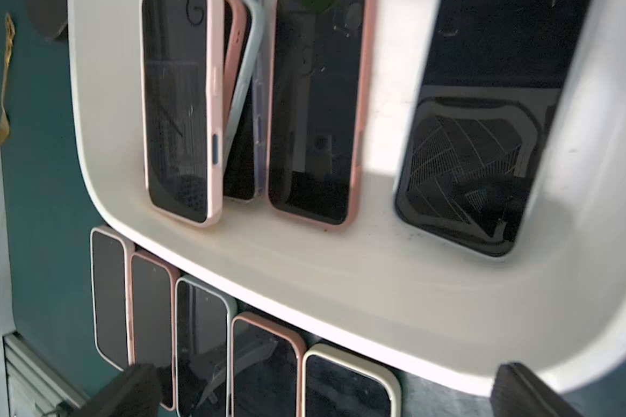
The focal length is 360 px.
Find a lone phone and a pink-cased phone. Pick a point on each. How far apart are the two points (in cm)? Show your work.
Lone phone: at (499, 96), depth ≈ 19.3 cm
Pink-cased phone: at (317, 99), depth ≈ 24.6 cm
Gap across the image ≈ 9.7 cm
Depth gap = 24.6 − 19.3 = 5.3 cm
Total distance = √(gap across the image² + depth gap²) = √(9.7² + 5.3²) = 11.1 cm
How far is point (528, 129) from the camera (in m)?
0.188
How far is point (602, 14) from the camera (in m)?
0.172
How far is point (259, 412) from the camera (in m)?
0.307
